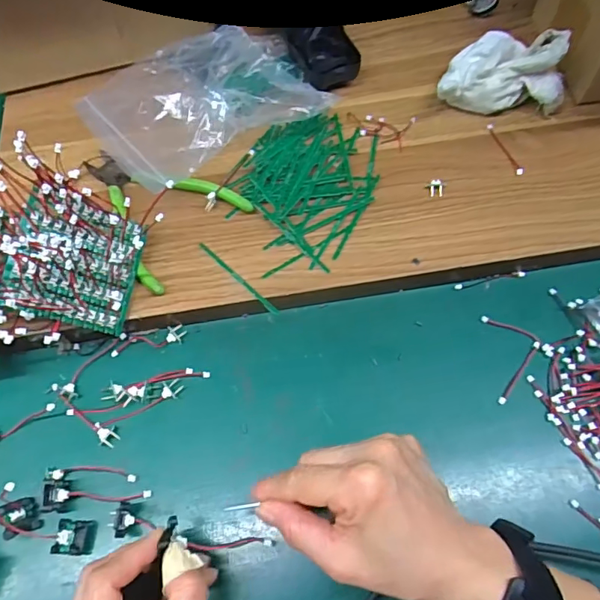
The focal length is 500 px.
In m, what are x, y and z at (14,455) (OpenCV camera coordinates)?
(-0.201, 0.110, 0.352)

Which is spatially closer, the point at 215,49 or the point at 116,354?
the point at 116,354

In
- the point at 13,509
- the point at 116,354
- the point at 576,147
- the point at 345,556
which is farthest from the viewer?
the point at 576,147

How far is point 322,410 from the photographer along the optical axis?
36.2cm

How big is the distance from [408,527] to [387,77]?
395 millimetres

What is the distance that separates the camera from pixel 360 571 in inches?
9.78

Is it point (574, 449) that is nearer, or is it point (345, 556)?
point (345, 556)

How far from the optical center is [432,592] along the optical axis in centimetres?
24.6

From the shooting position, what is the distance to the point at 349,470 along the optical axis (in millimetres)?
251

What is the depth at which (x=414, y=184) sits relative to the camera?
41.5 cm

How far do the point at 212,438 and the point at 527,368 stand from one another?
23.8 cm

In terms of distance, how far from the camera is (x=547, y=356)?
375mm

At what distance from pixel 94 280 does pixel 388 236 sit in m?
0.222

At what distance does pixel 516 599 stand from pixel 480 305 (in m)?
0.210

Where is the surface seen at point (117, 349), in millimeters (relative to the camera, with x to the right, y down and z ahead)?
(-140, 38, 383)

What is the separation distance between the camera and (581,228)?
39.9 cm

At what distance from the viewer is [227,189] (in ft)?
1.326

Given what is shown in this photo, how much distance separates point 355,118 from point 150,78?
7.60 inches

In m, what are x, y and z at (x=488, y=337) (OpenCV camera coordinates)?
(0.146, 0.029, 0.386)

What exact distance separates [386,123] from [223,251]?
0.620 feet

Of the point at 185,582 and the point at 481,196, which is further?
the point at 481,196

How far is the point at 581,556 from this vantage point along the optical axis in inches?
12.53

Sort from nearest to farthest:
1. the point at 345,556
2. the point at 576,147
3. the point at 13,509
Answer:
the point at 345,556
the point at 13,509
the point at 576,147
